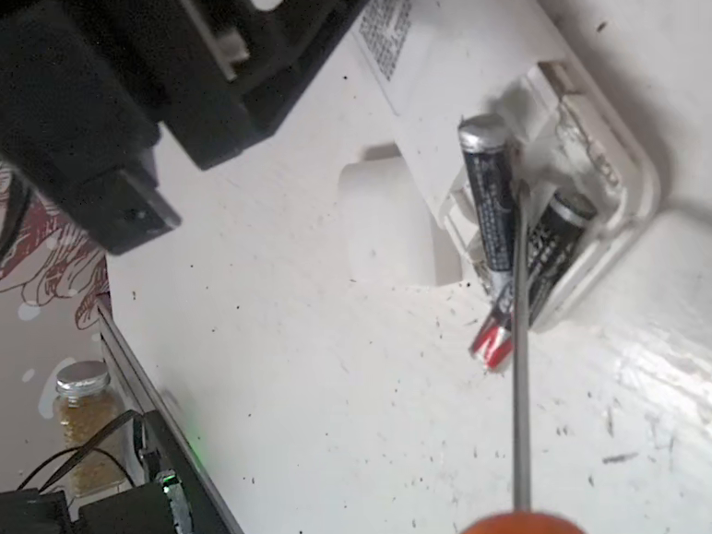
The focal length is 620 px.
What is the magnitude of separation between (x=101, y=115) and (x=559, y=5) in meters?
0.089

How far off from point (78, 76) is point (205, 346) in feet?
1.084

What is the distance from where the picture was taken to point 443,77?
0.478 ft

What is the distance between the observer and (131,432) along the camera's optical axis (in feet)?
2.041

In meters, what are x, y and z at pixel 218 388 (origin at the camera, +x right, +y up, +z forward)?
(-0.077, -0.070, 0.422)

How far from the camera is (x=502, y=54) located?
125 millimetres

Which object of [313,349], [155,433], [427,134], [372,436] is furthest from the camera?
[155,433]

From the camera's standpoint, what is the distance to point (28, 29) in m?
0.102

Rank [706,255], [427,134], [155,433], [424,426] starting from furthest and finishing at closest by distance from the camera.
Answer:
1. [155,433]
2. [424,426]
3. [427,134]
4. [706,255]

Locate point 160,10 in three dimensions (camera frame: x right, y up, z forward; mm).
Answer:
(-30, 40, 115)

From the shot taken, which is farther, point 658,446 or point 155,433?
point 155,433

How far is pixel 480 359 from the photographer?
6.89 inches

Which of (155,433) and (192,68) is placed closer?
(192,68)

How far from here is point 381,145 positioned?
206 mm

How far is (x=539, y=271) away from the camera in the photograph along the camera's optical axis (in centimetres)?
12.6

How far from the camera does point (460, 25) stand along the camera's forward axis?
135 mm

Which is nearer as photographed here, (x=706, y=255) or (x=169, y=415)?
(x=706, y=255)

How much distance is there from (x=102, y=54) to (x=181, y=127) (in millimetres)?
22

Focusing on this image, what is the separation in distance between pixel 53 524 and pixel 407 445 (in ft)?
1.059

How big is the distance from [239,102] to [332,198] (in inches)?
4.45

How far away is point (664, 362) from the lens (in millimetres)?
119

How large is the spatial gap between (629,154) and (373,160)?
0.095 m

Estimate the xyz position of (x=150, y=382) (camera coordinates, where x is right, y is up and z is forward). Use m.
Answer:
(-0.162, -0.091, 0.598)
